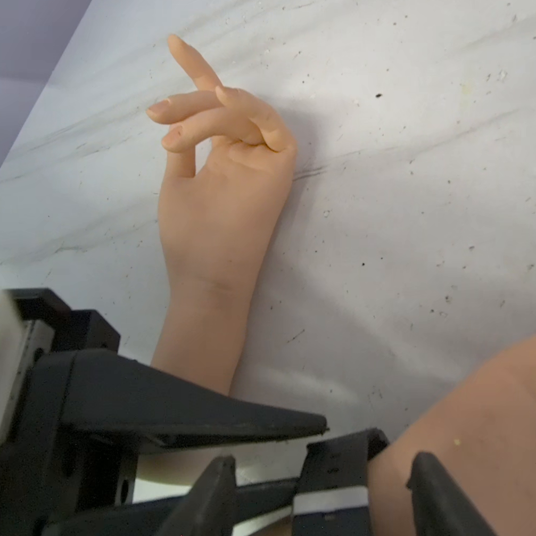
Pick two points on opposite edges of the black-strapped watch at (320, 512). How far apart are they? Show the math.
Real span ≈ 2.1 cm
Opposite edges: (293, 511), (369, 514)
Span in the image = √((369 − 293)² + (514 − 511)²) = 76 px
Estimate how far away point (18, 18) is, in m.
0.44
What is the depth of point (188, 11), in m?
0.35
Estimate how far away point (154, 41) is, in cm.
35.9
